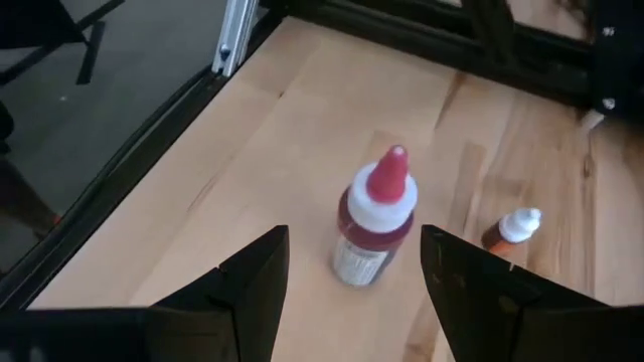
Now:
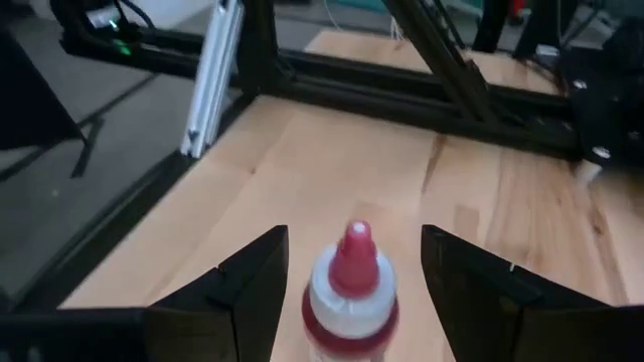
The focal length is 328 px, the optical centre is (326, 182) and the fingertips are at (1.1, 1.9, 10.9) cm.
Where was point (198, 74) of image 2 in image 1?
out of view
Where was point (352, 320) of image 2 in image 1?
[378, 219]
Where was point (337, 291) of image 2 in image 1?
[371, 196]
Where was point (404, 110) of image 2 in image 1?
[428, 44]
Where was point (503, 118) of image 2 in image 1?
[524, 61]
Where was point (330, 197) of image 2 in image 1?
[350, 127]
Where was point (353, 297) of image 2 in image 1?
[384, 202]
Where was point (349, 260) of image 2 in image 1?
[385, 174]
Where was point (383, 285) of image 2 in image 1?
[406, 198]
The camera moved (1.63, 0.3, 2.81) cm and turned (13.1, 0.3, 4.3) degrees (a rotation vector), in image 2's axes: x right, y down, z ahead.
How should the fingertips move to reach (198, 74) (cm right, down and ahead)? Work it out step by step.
Same point in image 1: out of view, so can't triangulate
Estimated depth ≈ 28.7 cm
Right of the camera = (x − centre x) × depth / focal length = (198 − 326) × 28.7 / 328 = -11.2 cm
Down from the camera = (y − centre y) × depth / focal length = (74 − 182) × 28.7 / 328 = -9.4 cm
Offset = (right, down, depth) − fingertips = (-11.2, -9.4, 28.7) − (1.1, 1.9, 10.9) = (-12.3, -11.3, 17.8) cm
Between the fingers? no
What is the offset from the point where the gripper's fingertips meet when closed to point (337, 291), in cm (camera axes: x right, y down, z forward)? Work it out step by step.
Same point in image 1: (371, 196)
Lens distortion: small
Corrected for the turn = (371, 196) rotated by (-13.1, -0.3, -4.3) degrees = (375, 270)
Shift in x = 375 − 337 = 38 px
Pixels from centre = 375 − 326 = 49 px
Depth = (focal length × move right − pixels from centre × move ahead) / shift = (328 × 1.63 − 49 × 2.81) / 38 = (534.64 − 137.69) / 38 = 396.95 / 38 = 10.4 cm
Right of the camera = (x − centre x) × depth / focal length = (337 − 326) × 10.4 / 328 = 0.3 cm
Down from the camera = (y − centre y) × depth / focal length = (291 − 182) × 10.4 / 328 = 3.5 cm
Offset = (right, down, depth) − fingertips = (0.3, 3.5, 10.4) − (1.1, 1.9, 10.9) = (-0.8, 1.6, -0.5) cm
Between the fingers? maybe
